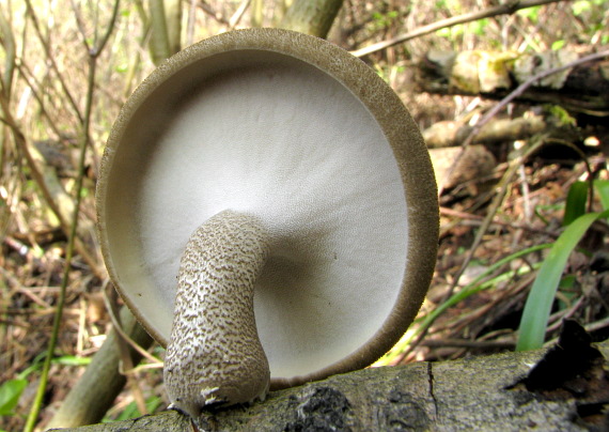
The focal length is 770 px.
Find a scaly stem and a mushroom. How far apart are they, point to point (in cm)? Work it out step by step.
Scaly stem: at (217, 318), depth ≈ 15.3 cm
Mushroom: at (266, 215), depth ≈ 17.8 cm
Difference across the image ≈ 2.2 cm
Depth difference = 17.8 − 15.3 = 2.5 cm
Straight-line distance = √(difference across the image² + depth difference²) = √(2.2² + 2.5²) = 3.3 cm
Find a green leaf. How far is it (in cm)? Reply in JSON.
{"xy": [575, 202], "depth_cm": 24.4}
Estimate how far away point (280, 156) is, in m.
0.175
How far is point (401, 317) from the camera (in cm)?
16.2
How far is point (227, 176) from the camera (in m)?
0.182
